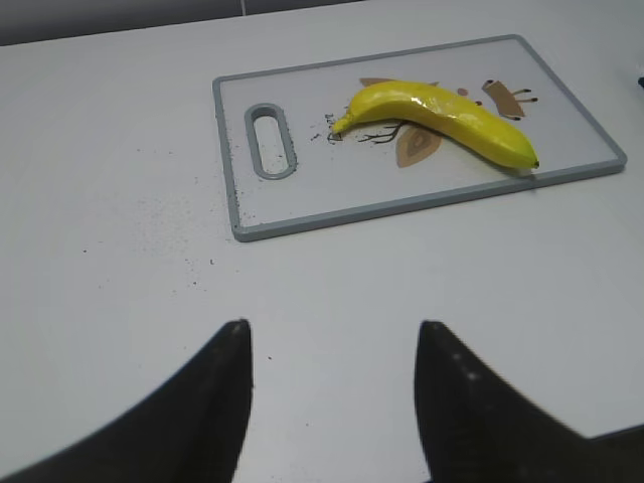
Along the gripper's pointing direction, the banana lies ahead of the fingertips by 35 cm.
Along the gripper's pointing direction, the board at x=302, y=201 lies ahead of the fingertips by 30 cm.
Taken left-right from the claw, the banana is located 10 cm right.
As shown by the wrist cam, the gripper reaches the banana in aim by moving up.
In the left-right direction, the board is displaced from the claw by 2 cm left.
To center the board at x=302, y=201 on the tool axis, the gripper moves 2 cm left and 5 cm down.
